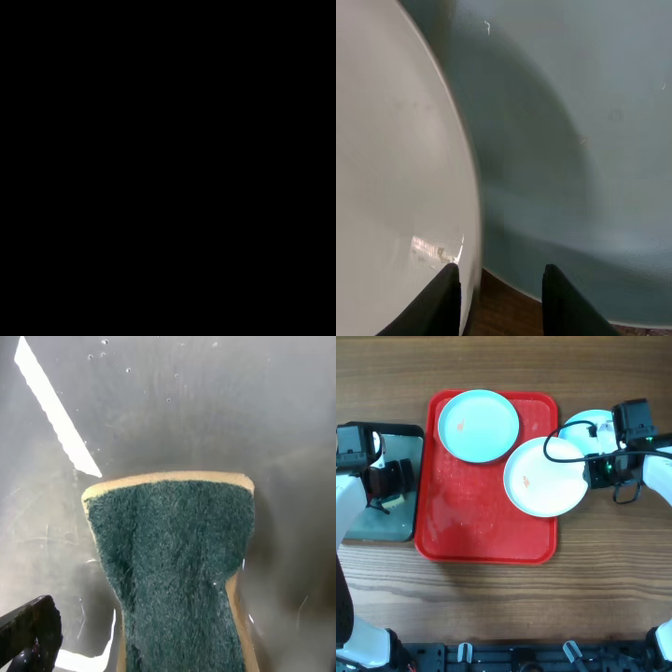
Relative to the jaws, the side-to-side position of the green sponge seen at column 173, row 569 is 0.4 inches to the left.
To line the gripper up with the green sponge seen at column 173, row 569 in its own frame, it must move 0.6 inches up.
